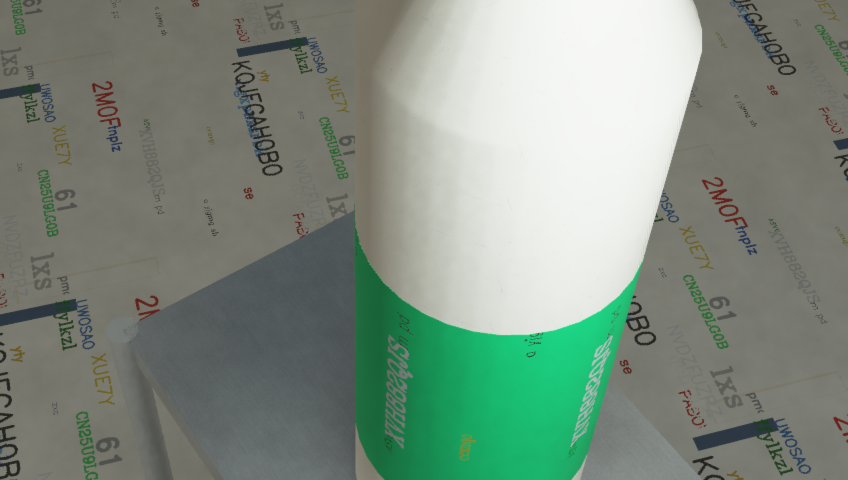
Tell me which of the spot at [431, 119] and the spot at [431, 305] sits nearer to the lens. Answer in JSON. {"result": "spot at [431, 119]"}
Is the spot at [431, 169] at less than 9 in from the camera? Answer in JSON. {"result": false}
The spot at [798, 295] — depth? Answer in inches. Answer in JSON. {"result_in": 49.3}
What's the camera depth reading for the spot at [650, 93]? Answer in inches. Answer in JSON. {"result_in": 12.2}
I want to know how far the spot at [834, 256] is from the camera. Answer in inches. Answer in JSON. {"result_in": 50.5}
Distance of the spot at [629, 66] from camera < 5 in? Answer in JSON. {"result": false}
how far is the spot at [798, 295] from the spot at [650, 93] in real life
Answer in inches. Answer in JSON. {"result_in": 39.1}
For the log: distance between the spot at [431, 119] and the spot at [431, 169]? Answer in inches. Answer in JSON. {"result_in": 0.7}
